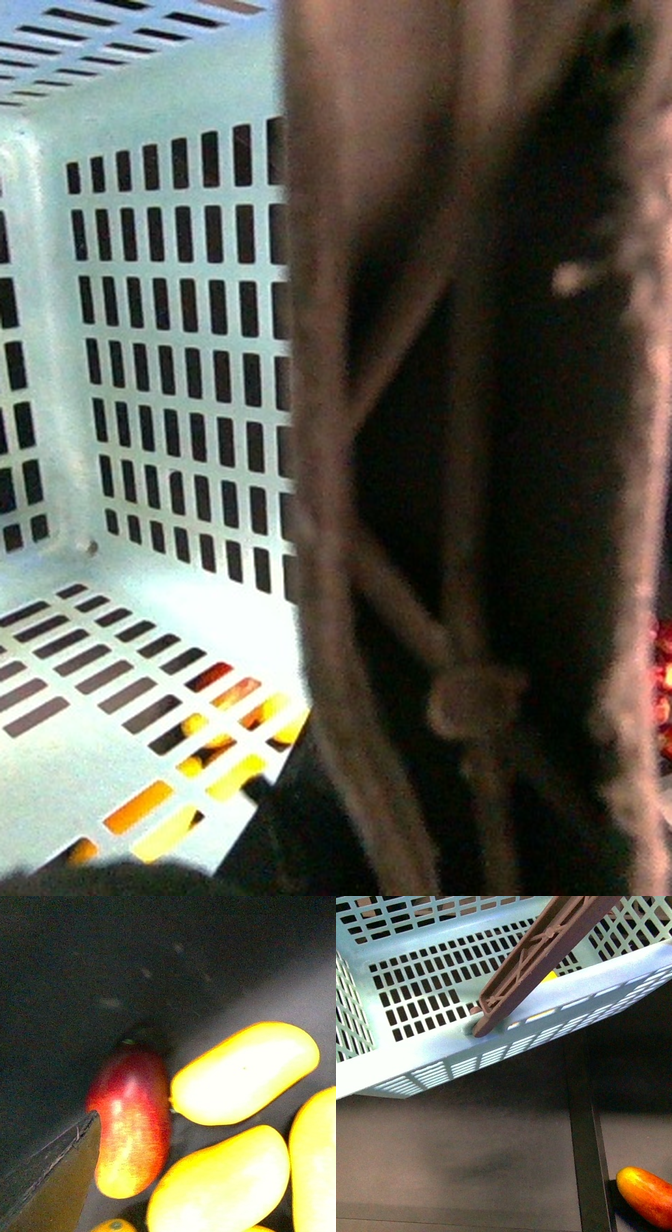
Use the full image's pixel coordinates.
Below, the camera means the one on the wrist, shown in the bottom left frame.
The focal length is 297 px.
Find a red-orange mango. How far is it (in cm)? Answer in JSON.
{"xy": [131, 1128], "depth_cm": 21.1}
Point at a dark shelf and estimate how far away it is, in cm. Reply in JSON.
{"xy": [70, 965], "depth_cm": 28.2}
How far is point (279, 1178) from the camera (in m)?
0.208
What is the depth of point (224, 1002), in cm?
27.4
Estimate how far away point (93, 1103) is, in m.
0.224
